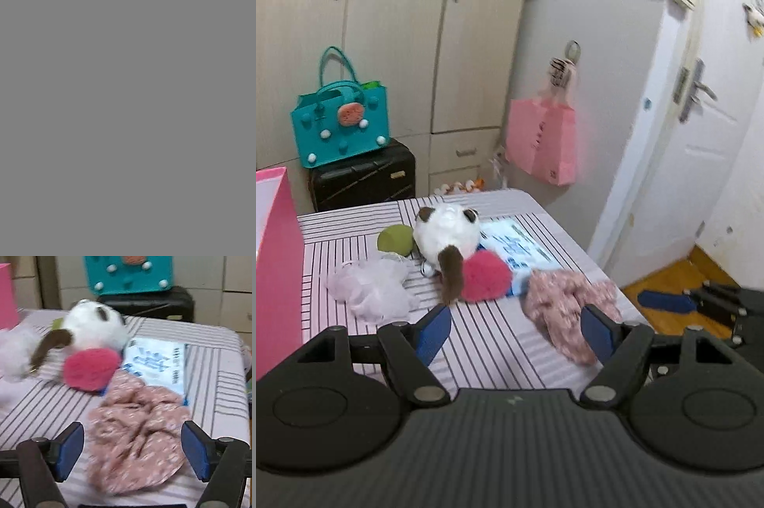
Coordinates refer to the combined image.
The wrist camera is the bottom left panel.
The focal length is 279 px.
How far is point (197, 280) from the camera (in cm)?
105.7
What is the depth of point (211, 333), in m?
0.41
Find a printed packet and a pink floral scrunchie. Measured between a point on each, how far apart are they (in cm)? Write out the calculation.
Printed packet: pixel (158, 364), depth ≈ 30.1 cm
Pink floral scrunchie: pixel (139, 431), depth ≈ 20.1 cm
Gap in the image plane ≈ 5.5 cm
Depth gap = 30.1 − 20.1 = 10.0 cm
Distance = √(gap in the image plane² + depth gap²) = √(5.5² + 10.0²) = 11.4 cm
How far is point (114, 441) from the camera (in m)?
0.20
